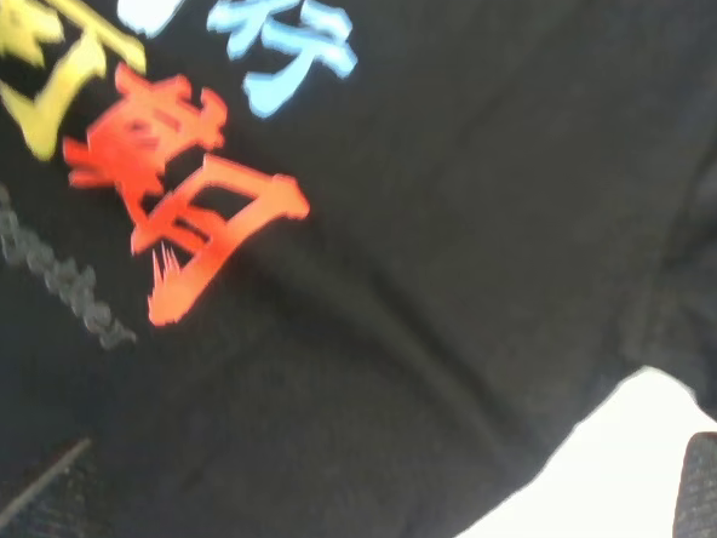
**Question:** Find the distance between point (x=446, y=182) and the camera. (in inches)
**Answer:** 8.2

**Question:** What's the distance between point (x=41, y=139) and point (x=158, y=279) in inches?
**Answer:** 2.0

**Question:** Where along the depth axis is point (x=135, y=41), counting from the camera in inches?
**Answer:** 8.2

**Question:** How far away does point (x=158, y=279) sit from the point where this was shot in inches?
**Answer:** 8.5

**Question:** Is point (x=121, y=234) in excess of 5 in from the lens? Yes or no?
**Answer:** Yes

